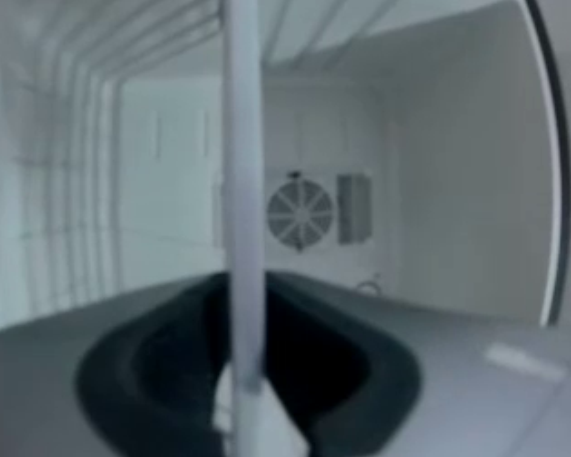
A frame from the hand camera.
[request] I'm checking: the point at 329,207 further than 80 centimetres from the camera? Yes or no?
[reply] no
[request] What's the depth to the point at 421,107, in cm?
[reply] 26.8 centimetres
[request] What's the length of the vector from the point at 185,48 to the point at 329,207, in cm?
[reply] 24.0 centimetres
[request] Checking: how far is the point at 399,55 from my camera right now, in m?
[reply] 0.241 metres
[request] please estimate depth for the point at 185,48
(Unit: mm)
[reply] 198 millimetres
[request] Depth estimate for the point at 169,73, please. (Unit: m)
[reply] 0.248 metres
